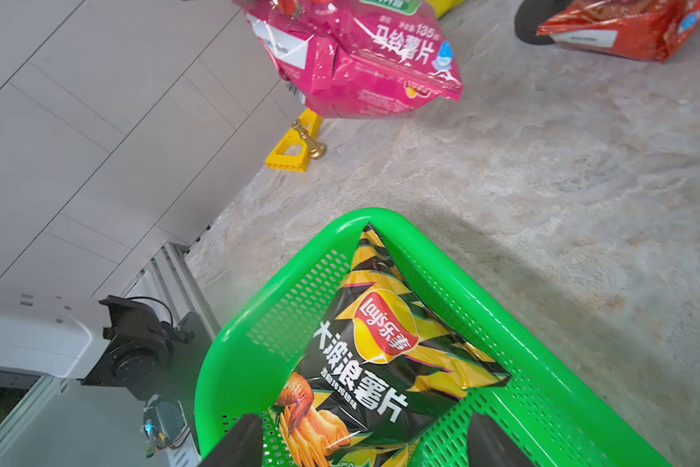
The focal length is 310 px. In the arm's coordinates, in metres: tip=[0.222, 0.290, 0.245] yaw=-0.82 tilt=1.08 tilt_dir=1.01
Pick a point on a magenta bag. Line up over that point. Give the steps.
Magenta bag: at (348, 31)
Where the gripper would land: (480, 449)
Gap right in the image ≈ -0.023 m
Gap up in the image ≈ 0.268 m
Image right, in the arm's axes = (cos(yaw), sin(yaw)) = (cos(-0.82), sin(-0.82)) = (0.682, -0.731)
Image up, in the arm's axes = (-sin(yaw), cos(yaw)) = (0.731, 0.682)
Move = gap right · image right + gap up · image up = -0.023 · (0.682, -0.731) + 0.268 · (0.731, 0.682) = (0.180, 0.200) m
Goal = tip + move = (0.222, 0.290) + (0.180, 0.200) = (0.402, 0.490) m
Distance to move = √(0.180² + 0.200²) = 0.269 m
Lined up before moving (within 0.02 m)? 0.269 ≥ 0.02, so no
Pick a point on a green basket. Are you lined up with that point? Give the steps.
Green basket: at (593, 456)
Where the gripper would land: (480, 449)
Gap right in the image ≈ 0.075 m
Gap up in the image ≈ -0.006 m
Image right, in the arm's axes = (cos(yaw), sin(yaw)) = (cos(-0.82), sin(-0.82)) = (0.682, -0.731)
Image up, in the arm's axes = (-sin(yaw), cos(yaw)) = (0.731, 0.682)
Move = gap right · image right + gap up · image up = 0.075 · (0.682, -0.731) + (-0.006) · (0.731, 0.682) = (0.047, -0.059) m
Goal = tip + move = (0.222, 0.290) + (0.047, -0.059) = (0.269, 0.231) m
Distance to move = √(0.047² + (-0.059)²) = 0.075 m
Lined up (within 0.02 m)? 0.075 ≥ 0.02, so no
